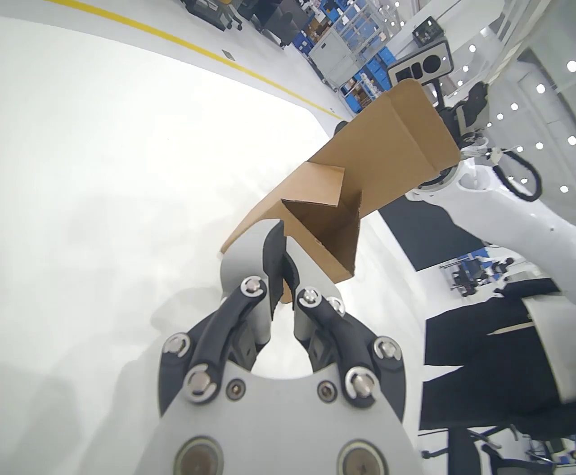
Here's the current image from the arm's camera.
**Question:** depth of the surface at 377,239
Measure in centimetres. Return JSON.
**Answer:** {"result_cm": 49.1}

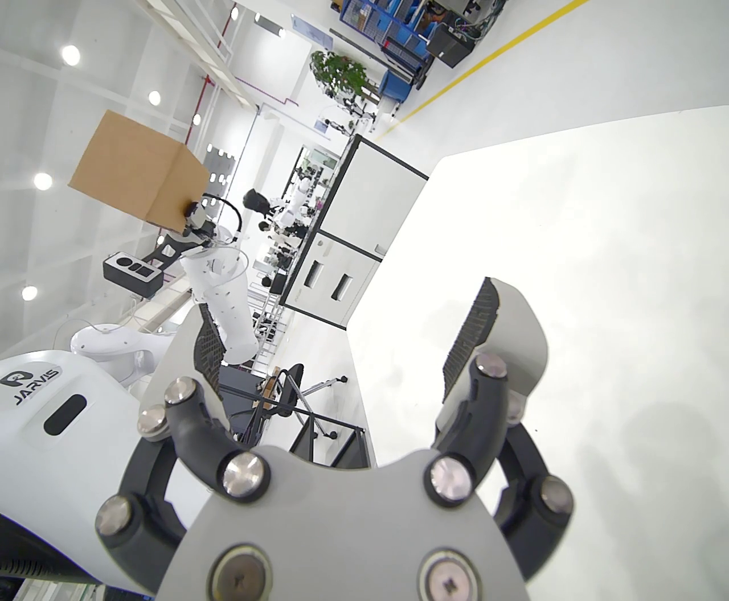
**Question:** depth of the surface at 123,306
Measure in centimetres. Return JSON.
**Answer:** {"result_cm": 510.7}

